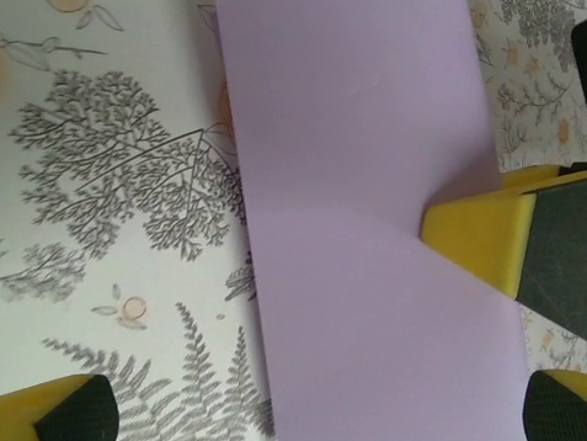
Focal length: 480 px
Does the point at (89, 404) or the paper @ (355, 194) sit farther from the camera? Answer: the paper @ (355, 194)
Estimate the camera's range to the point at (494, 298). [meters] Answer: 0.176 m
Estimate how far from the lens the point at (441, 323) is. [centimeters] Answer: 17.7 cm
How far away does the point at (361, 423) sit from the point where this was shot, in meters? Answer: 0.183 m
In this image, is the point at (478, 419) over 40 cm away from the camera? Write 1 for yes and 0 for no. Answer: 0
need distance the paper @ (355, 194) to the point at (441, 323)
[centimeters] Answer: 5.8 cm
